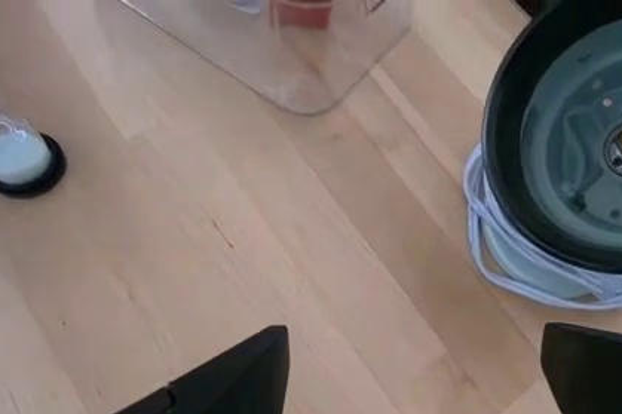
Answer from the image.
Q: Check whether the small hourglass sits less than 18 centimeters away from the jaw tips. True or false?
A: False
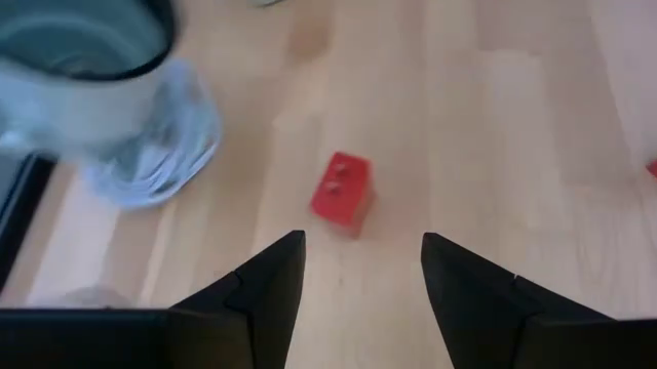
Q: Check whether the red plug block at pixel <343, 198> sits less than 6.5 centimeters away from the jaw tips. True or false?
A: False
